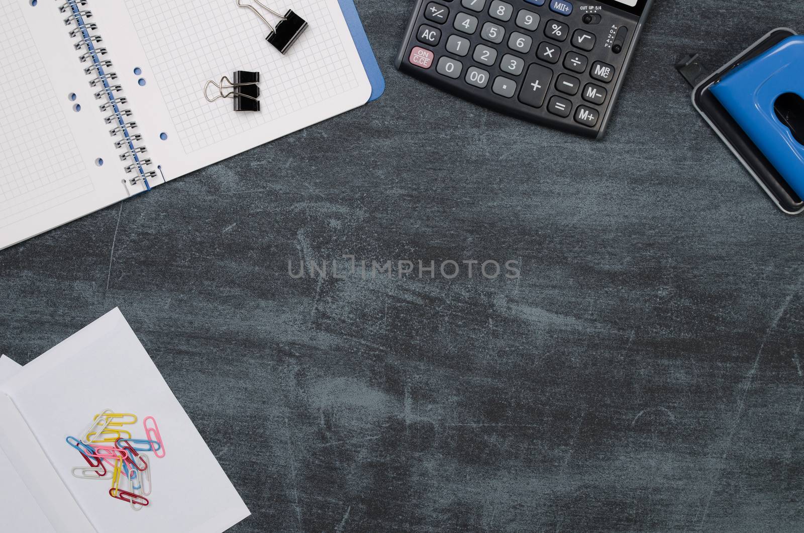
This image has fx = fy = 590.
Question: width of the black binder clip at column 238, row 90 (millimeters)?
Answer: About 25 millimetres across.

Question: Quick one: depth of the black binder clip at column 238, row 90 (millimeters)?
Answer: 373 millimetres or so.

